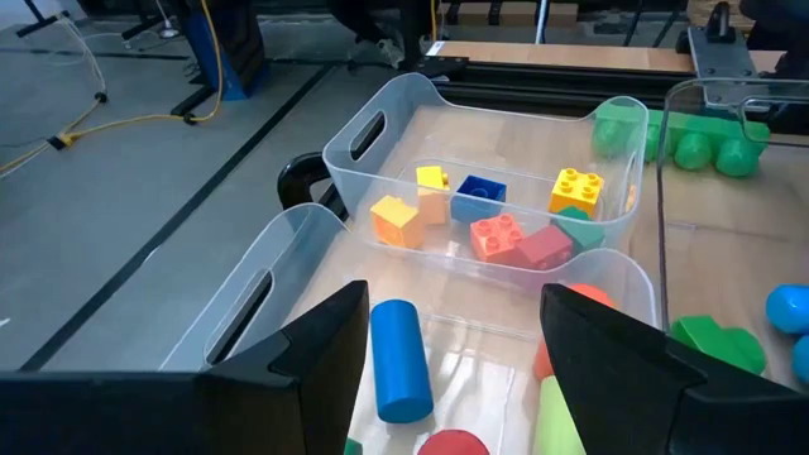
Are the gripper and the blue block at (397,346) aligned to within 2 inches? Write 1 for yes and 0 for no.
0

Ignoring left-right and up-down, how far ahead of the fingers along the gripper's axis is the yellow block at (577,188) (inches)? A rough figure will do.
8

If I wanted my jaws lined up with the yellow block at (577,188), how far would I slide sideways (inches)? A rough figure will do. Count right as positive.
5

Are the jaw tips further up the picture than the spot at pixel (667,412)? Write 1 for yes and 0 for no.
1

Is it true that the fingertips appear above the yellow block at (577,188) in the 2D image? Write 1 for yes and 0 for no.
0

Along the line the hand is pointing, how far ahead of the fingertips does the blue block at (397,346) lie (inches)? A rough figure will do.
4

